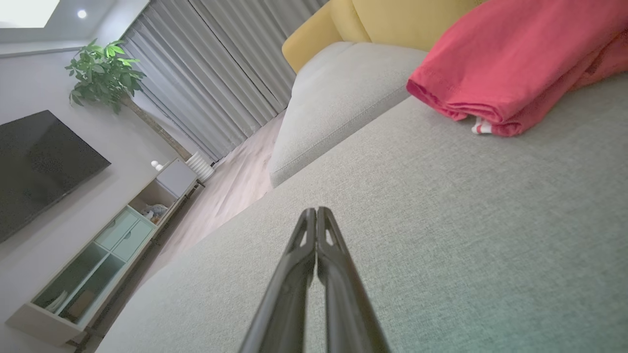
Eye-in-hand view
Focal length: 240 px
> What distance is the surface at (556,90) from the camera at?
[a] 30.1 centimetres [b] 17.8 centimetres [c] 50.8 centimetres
b
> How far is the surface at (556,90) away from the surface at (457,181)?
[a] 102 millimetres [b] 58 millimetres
a
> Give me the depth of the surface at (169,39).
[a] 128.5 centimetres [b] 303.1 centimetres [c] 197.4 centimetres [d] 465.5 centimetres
b
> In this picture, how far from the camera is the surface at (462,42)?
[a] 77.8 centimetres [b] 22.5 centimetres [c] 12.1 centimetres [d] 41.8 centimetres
b
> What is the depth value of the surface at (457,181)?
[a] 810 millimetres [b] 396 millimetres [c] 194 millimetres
c
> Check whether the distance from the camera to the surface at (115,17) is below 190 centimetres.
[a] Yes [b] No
b
